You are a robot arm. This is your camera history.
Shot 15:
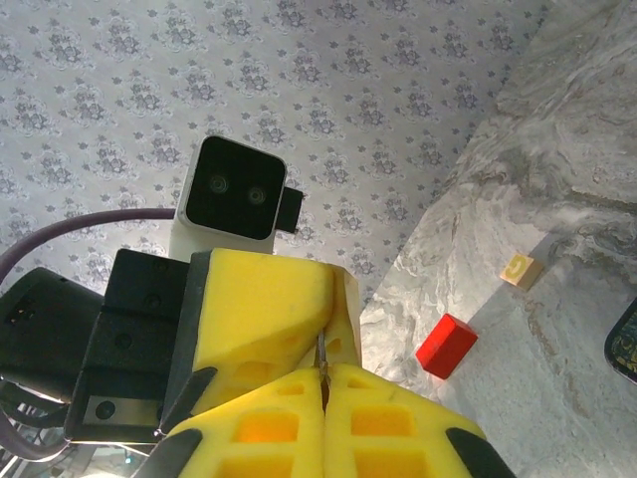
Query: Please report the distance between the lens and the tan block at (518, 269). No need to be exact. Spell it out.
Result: thirty-eight centimetres
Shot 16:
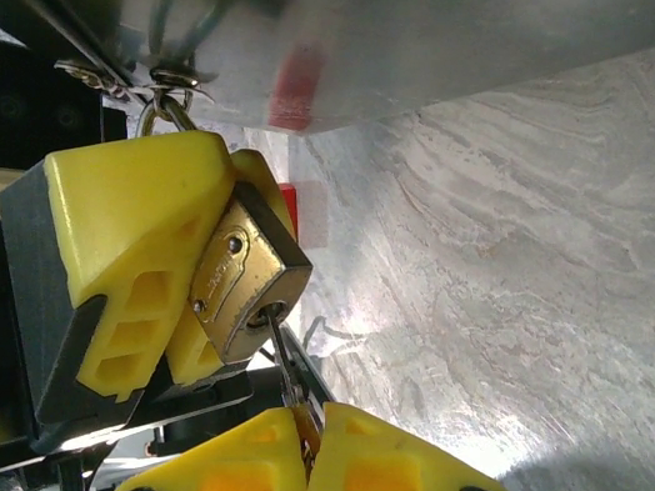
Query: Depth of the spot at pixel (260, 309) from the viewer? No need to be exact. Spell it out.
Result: ten centimetres
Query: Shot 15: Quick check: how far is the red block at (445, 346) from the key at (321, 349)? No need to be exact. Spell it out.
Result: thirty-four centimetres
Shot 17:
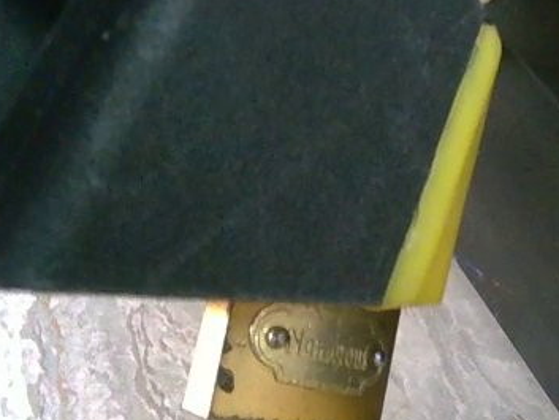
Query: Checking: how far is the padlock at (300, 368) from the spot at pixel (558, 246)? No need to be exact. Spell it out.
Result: five centimetres
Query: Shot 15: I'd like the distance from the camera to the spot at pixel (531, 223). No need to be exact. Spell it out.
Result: forty-one centimetres
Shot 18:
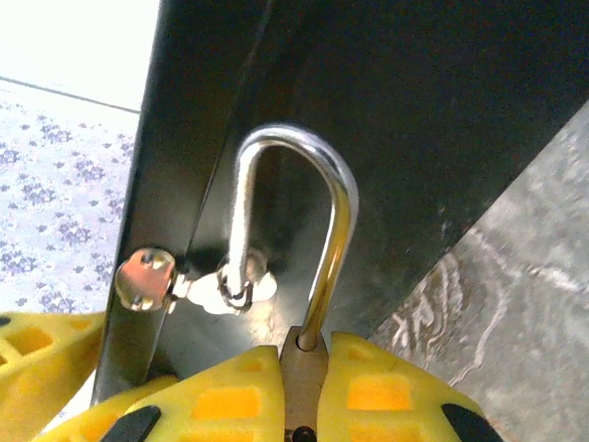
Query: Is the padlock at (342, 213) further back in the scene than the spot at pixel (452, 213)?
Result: nope
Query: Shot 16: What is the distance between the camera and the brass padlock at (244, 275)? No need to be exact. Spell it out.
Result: nine centimetres
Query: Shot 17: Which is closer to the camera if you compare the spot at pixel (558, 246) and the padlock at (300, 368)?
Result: the padlock at (300, 368)
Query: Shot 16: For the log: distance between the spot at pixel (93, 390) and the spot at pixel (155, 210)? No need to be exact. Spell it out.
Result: five centimetres
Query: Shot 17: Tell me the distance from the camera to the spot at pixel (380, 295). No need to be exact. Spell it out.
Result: six centimetres
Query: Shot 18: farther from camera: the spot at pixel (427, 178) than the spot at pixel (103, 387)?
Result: nope
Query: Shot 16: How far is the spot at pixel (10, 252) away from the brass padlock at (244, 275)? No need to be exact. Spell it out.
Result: six centimetres
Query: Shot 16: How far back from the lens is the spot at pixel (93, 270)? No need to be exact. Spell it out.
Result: nine centimetres
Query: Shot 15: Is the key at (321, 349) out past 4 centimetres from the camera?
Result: yep
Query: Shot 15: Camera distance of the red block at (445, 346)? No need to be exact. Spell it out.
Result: forty centimetres
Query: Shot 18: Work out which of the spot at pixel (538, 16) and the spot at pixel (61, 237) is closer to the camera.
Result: the spot at pixel (538, 16)
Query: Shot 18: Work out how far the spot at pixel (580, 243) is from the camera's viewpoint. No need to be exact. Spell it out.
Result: eight centimetres
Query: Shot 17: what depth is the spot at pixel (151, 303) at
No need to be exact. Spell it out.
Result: sixteen centimetres
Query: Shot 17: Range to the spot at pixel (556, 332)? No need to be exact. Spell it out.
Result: twelve centimetres
